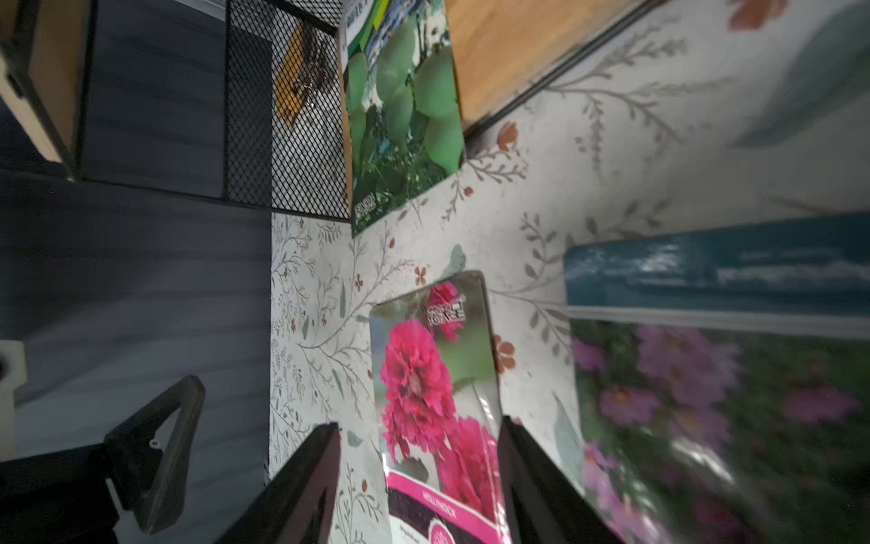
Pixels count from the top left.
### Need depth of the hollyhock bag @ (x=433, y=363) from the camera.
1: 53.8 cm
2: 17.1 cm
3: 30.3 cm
2

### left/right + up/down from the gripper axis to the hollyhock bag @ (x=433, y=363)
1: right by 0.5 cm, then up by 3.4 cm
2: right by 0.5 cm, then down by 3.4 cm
2

